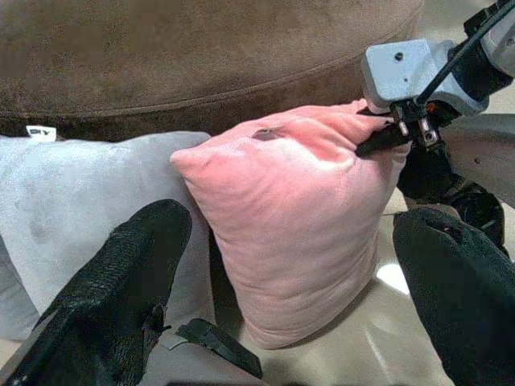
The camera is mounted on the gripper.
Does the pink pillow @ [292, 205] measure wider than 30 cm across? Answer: No
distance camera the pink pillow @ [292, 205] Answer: Approximately 319 mm
